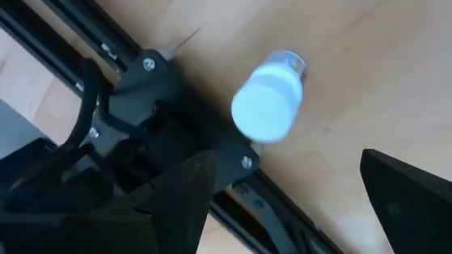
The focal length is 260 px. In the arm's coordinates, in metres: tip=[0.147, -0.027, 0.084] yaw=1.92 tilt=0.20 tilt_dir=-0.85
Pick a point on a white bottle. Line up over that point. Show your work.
White bottle: pixel (267, 102)
Going straight down, the gripper lands at: (291, 128)
Error right in the image ≈ -0.013 m
Error up in the image ≈ 0.014 m
Image right, in the arm's axes = (cos(yaw), sin(yaw)) = (cos(1.92), sin(1.92)) = (-0.342, 0.940)
Image up, in the arm's axes = (-sin(yaw), cos(yaw)) = (-0.940, -0.342)
Move = error right × image right + error up × image up = -0.013 × (-0.342, 0.940) + 0.014 × (-0.940, -0.342) = (-0.009, -0.017) m
Target = tip + move = (0.147, -0.027) + (-0.009, -0.017) = (0.138, -0.044) m
Length of the move = √((-0.009)² + (-0.017)²) = 0.019 m
Already lined up (within 0.02 m)? 0.019 < 0.02, so yes
